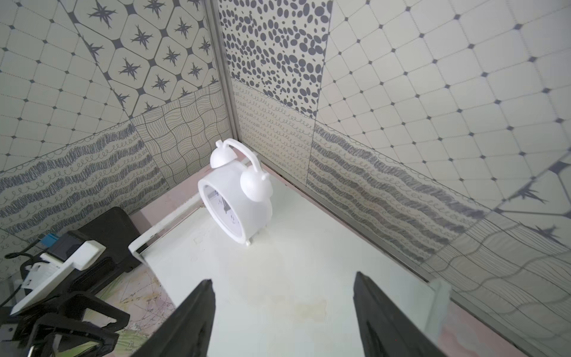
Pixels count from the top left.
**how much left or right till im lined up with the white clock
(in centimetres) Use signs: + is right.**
-5.0

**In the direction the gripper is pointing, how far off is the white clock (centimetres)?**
11.1

